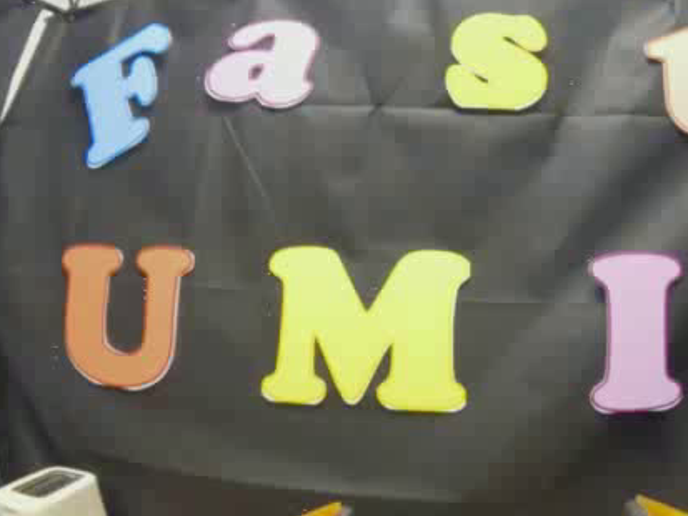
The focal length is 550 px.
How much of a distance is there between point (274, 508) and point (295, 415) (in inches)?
7.86

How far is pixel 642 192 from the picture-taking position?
796 millimetres

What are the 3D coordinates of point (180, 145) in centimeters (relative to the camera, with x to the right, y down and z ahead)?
(-32.8, -24.9, 99.3)

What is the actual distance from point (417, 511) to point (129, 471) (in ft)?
1.852

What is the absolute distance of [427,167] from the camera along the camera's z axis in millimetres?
893

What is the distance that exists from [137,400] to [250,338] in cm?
28.0

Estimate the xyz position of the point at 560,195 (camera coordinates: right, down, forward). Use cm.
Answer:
(35.2, -12.2, 82.5)

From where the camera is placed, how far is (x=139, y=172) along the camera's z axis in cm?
100.6

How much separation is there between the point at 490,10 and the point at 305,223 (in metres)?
0.599

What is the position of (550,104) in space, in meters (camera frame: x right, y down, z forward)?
(0.354, -0.322, 0.868)

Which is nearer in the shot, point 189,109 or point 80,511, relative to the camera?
point 80,511

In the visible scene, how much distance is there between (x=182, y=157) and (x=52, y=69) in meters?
0.590

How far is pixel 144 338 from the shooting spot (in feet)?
3.082

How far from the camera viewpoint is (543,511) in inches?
28.67

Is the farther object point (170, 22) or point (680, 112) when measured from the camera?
point (170, 22)

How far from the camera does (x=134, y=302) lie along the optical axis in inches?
37.62

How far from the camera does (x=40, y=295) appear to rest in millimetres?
1023

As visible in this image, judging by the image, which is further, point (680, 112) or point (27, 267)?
point (27, 267)

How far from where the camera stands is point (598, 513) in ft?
2.308

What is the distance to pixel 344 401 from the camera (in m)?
0.845

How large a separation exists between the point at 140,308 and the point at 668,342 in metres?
0.931
